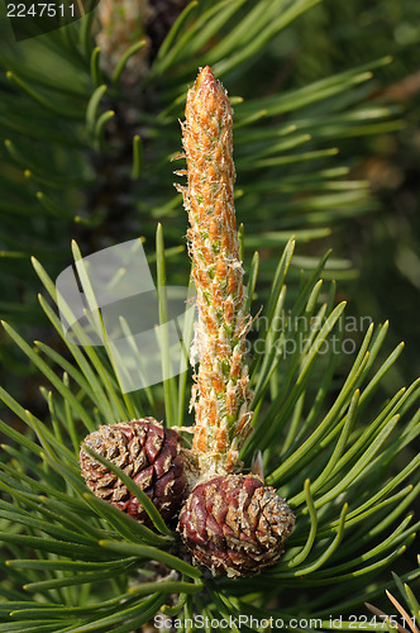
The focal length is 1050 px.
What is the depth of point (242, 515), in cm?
19.5
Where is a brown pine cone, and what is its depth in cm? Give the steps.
Position in the image: (235, 524)
Opposite edges: (180, 519), (291, 531)
Span in the image = √((291 - 180)² + (531 - 519)²) = 112 px
True span ≈ 2.1 cm
Distance from the camera = focal length × true span / span in the image = 1050 × 2.1 / 112 = 19.7 cm
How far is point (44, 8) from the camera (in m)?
0.275
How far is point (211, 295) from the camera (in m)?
0.201
